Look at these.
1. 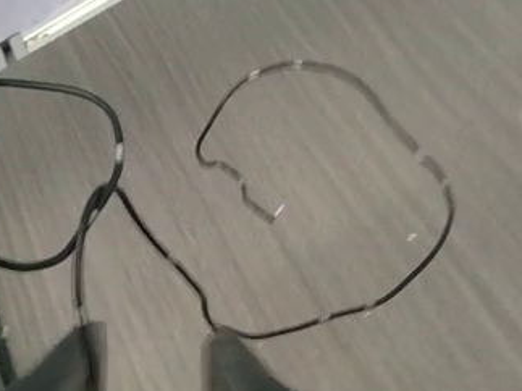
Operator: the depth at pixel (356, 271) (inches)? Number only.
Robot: 13.8
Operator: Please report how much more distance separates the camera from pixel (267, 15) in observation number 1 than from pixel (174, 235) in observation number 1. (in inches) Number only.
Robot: 2.8
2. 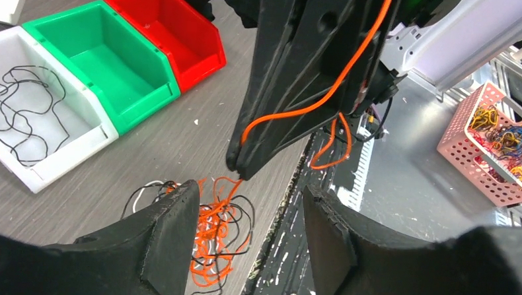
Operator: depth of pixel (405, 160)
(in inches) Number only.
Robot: 24.9
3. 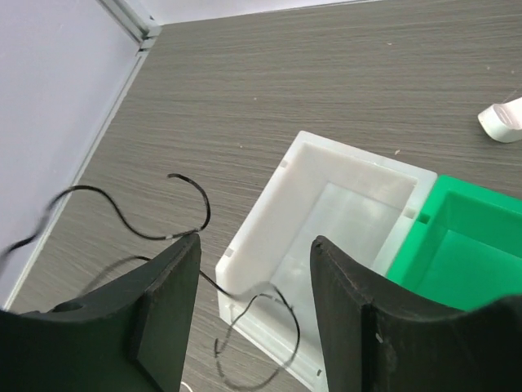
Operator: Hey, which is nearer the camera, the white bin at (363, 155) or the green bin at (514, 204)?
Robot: green bin
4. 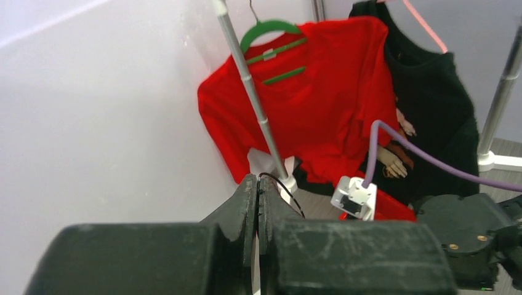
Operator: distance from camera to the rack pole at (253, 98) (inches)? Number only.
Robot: 22.5
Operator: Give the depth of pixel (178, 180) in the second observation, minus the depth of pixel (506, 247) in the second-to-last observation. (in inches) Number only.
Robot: 6.3
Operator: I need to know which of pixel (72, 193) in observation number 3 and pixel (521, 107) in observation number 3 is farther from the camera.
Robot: pixel (72, 193) in observation number 3
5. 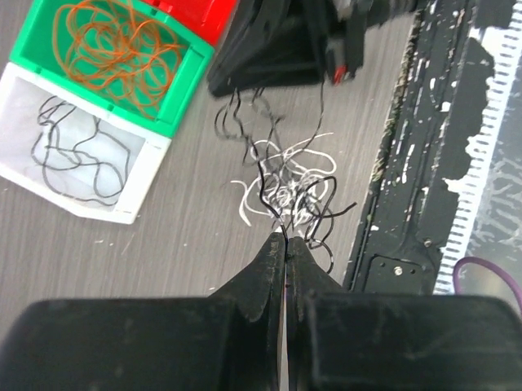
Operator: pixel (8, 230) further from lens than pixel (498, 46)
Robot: Yep
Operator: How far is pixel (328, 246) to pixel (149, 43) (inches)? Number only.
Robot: 13.6
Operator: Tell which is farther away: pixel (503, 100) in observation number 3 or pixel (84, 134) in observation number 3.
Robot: pixel (84, 134) in observation number 3
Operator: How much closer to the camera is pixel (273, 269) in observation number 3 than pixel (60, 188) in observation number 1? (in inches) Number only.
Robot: 3.0
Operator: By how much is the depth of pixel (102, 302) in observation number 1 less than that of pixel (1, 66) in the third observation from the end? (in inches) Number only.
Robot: 6.3
